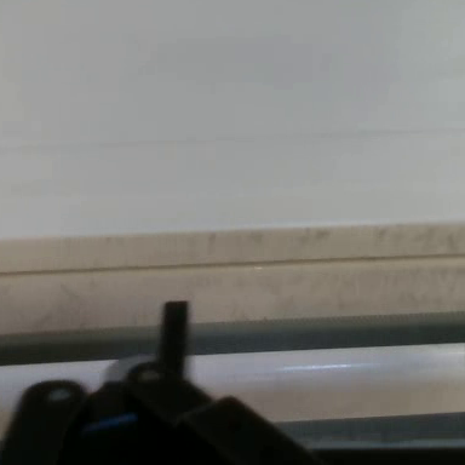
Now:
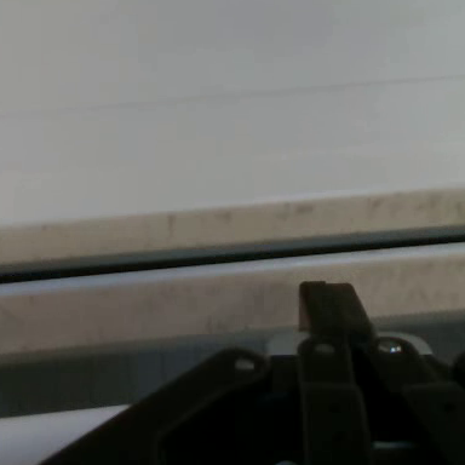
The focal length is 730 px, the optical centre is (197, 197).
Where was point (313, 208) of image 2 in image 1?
[329, 234]
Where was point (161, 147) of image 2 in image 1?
[203, 178]
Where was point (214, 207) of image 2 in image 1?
[248, 229]
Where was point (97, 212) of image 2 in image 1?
[151, 229]
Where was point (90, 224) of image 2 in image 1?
[145, 238]
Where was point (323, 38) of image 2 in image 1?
[339, 93]
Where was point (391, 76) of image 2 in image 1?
[396, 128]
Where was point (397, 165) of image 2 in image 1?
[400, 201]
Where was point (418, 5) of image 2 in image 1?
[420, 68]
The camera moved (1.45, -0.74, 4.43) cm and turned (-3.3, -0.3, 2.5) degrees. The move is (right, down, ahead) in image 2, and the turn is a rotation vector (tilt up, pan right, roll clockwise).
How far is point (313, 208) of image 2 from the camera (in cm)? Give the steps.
Same point in image 1: (329, 234)
Lens distortion: small
Corrected for the turn = (329, 234) rotated by (3.3, 0.3, -2.5) degrees = (333, 186)
Shift in y = 186 - 208 = -22 px
Pixels from centre = 186 - 197 = -11 px
Depth = (focal length * move down - pixels from centre * move ahead) / shift = (730 * (-0.74) - (-11) * 4.43) / (-22) = (-540.2 - (-48.73)) / (-22) = -491.47 / (-22) = 22.3 cm
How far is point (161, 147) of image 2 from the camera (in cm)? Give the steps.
Same point in image 1: (203, 178)
Lens distortion: small
Corrected for the turn = (203, 178) rotated by (3.3, 0.3, -2.5) degrees = (205, 135)
Shift in x = 205 - 161 = 44 px
Pixels from centre = 205 - 197 = 8 px
Depth = (focal length * move right - pixels from centre * move ahead) / shift = (730 * 1.45 - 8 * 4.43) / 44 = (1058.5 - 35.44) / 44 = 1023.06 / 44 = 23.3 cm
